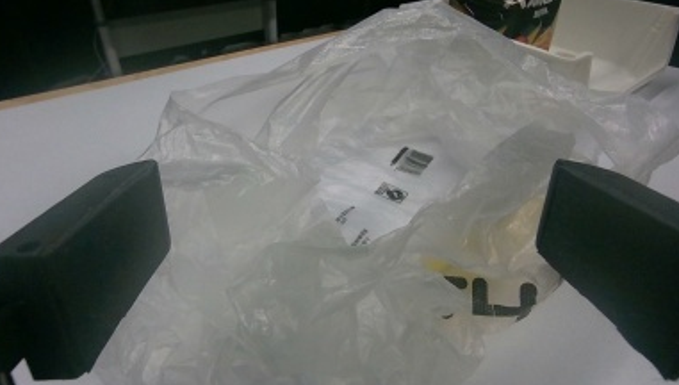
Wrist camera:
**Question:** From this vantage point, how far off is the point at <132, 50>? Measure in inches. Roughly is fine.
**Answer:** 63

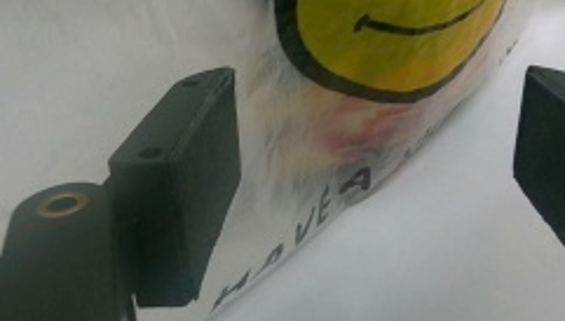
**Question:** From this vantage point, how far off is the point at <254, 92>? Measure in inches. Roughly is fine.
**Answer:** 5

